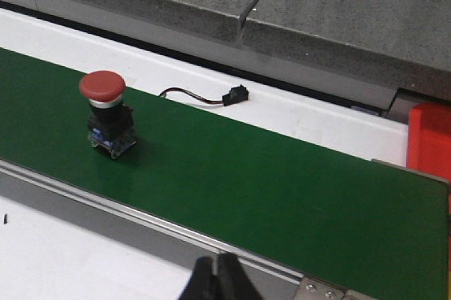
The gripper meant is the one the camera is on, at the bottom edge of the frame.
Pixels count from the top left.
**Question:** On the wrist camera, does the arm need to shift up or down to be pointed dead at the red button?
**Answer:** up

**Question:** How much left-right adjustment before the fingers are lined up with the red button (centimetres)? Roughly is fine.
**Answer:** left: 10

